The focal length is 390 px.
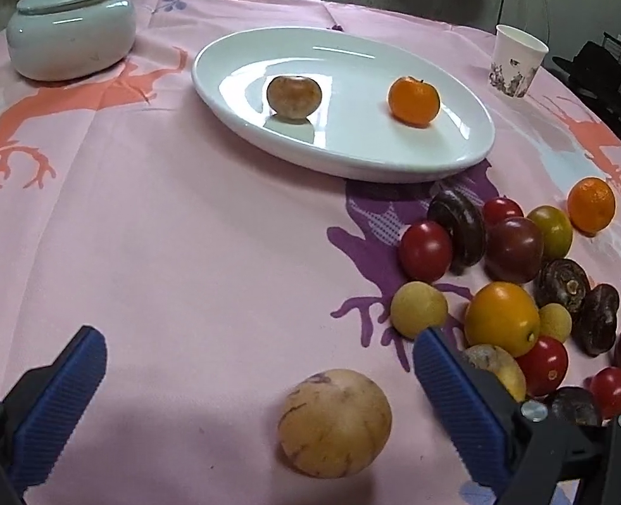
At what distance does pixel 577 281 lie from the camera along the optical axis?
0.667ft

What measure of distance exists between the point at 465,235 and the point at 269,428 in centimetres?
13.5

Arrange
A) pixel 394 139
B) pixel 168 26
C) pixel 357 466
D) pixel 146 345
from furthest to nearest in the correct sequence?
pixel 168 26 > pixel 394 139 > pixel 146 345 > pixel 357 466

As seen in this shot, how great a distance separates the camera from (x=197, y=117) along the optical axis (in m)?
0.27

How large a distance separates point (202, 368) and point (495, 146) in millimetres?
323

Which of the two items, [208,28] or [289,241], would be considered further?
[208,28]

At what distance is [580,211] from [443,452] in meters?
0.24

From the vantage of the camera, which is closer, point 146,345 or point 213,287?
point 146,345

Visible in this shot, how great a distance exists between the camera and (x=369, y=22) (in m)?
0.49

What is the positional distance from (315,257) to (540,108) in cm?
42.1

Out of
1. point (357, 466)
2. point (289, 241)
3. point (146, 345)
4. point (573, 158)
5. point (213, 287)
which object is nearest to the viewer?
point (357, 466)

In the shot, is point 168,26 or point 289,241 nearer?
point 289,241

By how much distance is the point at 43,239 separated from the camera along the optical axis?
171 mm

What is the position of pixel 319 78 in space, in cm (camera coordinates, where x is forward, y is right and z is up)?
(34.0, 1.1, 16.2)

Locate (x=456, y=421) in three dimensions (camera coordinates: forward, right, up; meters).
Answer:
(0.089, 0.038, -0.044)

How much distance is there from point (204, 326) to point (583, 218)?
0.987 ft

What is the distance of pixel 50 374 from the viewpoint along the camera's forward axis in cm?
7.6

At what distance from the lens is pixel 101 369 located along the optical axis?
0.10 m

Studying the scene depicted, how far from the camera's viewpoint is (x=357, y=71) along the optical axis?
36.7cm

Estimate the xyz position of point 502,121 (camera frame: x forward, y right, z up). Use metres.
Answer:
(0.373, 0.215, 0.136)

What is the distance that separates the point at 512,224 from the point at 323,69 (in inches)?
9.67

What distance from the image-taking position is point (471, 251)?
0.20 meters

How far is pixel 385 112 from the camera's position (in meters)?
0.32
